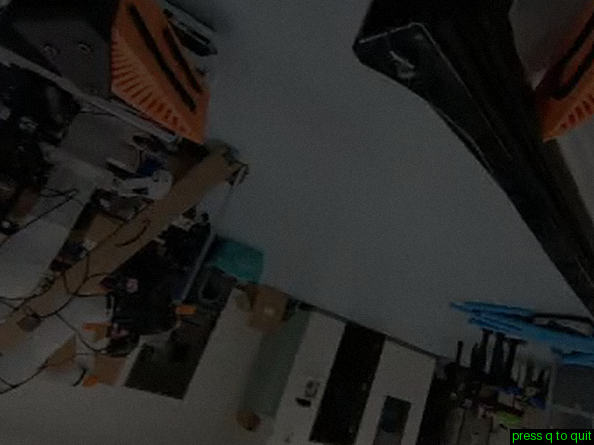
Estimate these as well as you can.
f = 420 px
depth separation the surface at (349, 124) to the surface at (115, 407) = 4.51 m
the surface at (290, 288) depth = 6.23 m
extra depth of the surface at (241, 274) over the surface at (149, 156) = 3.02 m
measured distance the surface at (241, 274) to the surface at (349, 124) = 3.08 m
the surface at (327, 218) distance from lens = 2.91 m
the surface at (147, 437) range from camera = 6.36 m
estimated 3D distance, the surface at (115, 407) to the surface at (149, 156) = 5.77 m
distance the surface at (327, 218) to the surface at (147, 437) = 5.13 m
